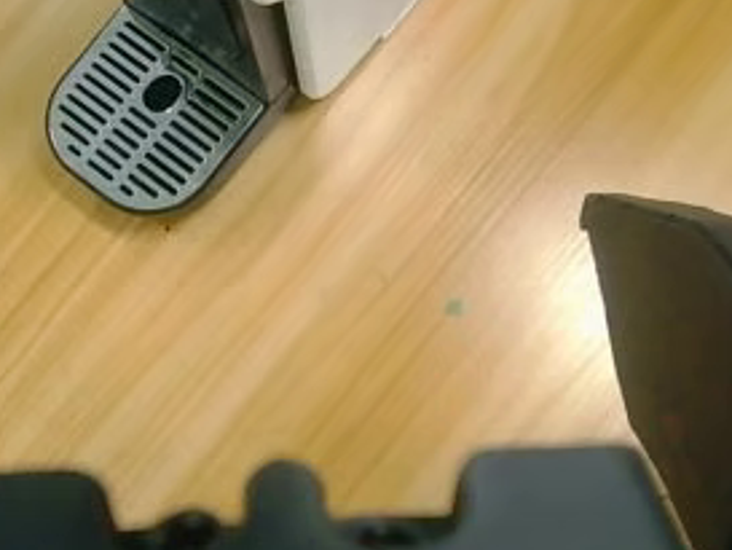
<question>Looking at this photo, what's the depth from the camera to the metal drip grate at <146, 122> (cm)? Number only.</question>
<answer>35.0</answer>
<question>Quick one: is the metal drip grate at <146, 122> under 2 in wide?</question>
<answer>no</answer>
